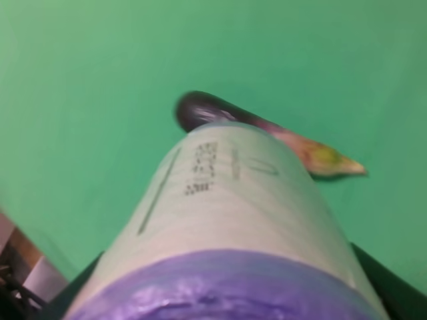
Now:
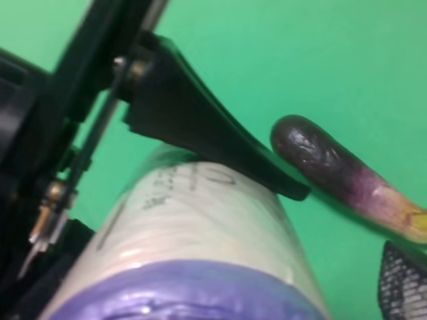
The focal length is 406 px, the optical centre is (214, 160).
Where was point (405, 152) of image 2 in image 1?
[298, 96]
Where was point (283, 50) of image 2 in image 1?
[172, 34]
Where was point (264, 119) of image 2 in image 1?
[173, 103]
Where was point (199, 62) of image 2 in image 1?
[104, 68]
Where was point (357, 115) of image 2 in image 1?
[250, 74]
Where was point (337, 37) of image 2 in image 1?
[215, 8]
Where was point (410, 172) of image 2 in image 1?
[307, 113]
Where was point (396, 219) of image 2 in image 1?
[297, 158]
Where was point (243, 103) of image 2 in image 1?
[151, 93]
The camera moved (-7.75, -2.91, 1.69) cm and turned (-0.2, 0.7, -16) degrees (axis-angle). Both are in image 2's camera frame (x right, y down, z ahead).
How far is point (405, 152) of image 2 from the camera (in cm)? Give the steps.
Same point in image 1: (298, 96)
Lens distortion: small
With the camera's turn undone = (298, 96) rotated by (0.2, -0.7, 16) degrees = (307, 120)
Parallax in x = 307 - 405 = -98 px
Pixels from centre = 307 - 214 = 93 px
Depth = (focal length · move right - pixels from centre · move ahead) / parallax = (406 · (-7.75) - 93 · 1.69) / (-98) = (-3146.5 - 157.17) / (-98) = -3303.67 / (-98) = 33.7 cm
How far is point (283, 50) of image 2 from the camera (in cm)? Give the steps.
Same point in image 1: (172, 34)
Lens distortion: small
With the camera's turn undone = (172, 34) rotated by (0.2, -0.7, 16) degrees = (204, 25)
Parallax in x = 204 - 283 = -79 px
Pixels from centre = 204 - 214 = -10 px
Depth = (focal length · move right - pixels from centre · move ahead) / parallax = (406 · (-7.75) - (-10) · 1.69) / (-79) = (-3146.5 - (-16.9)) / (-79) = -3129.6 / (-79) = 39.6 cm
